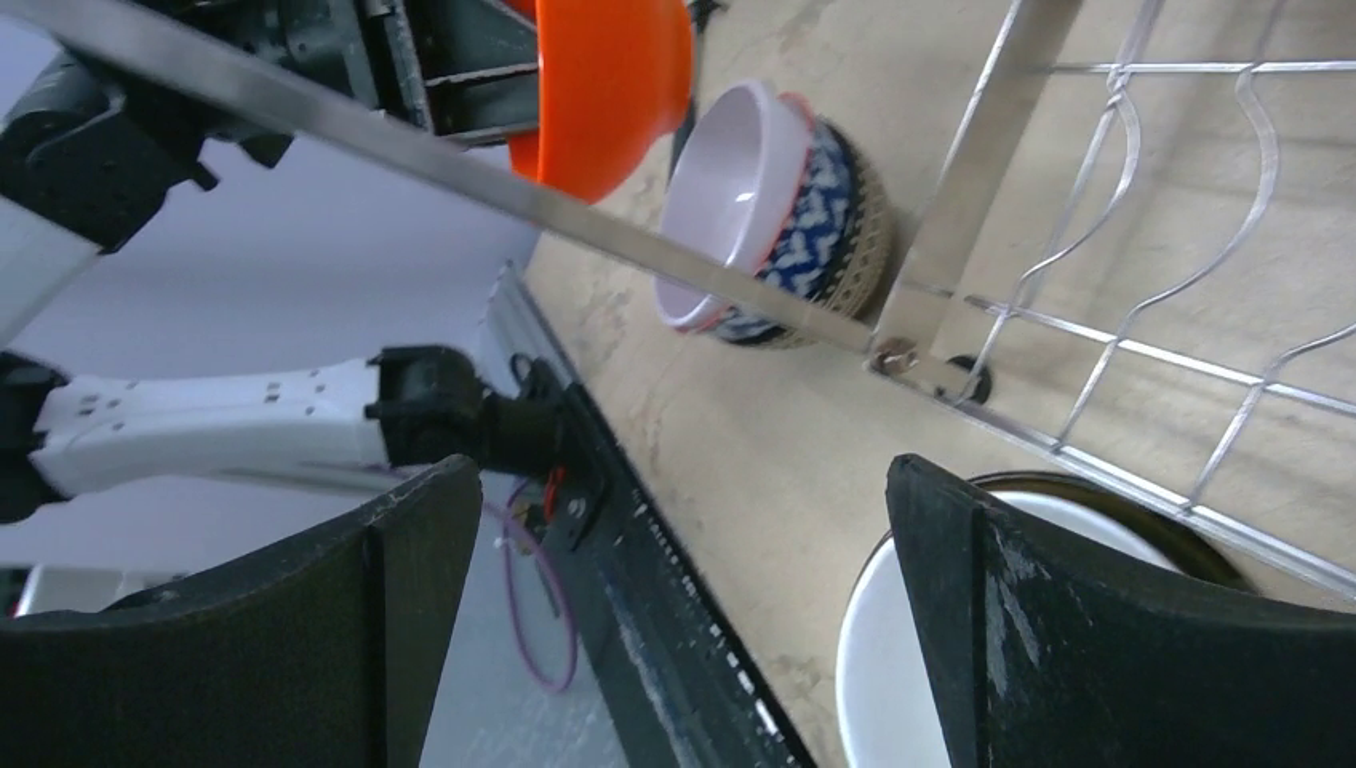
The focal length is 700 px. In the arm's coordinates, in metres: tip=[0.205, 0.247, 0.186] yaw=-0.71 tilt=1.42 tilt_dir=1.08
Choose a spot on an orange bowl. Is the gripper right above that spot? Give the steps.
Orange bowl: pixel (614, 44)
Where the gripper would land: (1082, 552)
Gap right in the image ~ -0.010 m
Gap up in the image ~ 0.126 m
Image right, in the arm's axes = (cos(yaw), sin(yaw)) = (cos(-0.71), sin(-0.71)) = (0.758, -0.652)
Image up, in the arm's axes = (-sin(yaw), cos(yaw)) = (0.652, 0.758)
Move = gap right * image right + gap up * image up = -0.010 * (0.758, -0.652) + 0.126 * (0.652, 0.758) = (0.075, 0.102) m
New position = tip + move = (0.205, 0.247) + (0.075, 0.102) = (0.280, 0.349) m
Distance to move = sqrt(0.075**2 + 0.102**2) = 0.127 m
Lined up (within 0.02 m)? 0.127 >= 0.02, so no
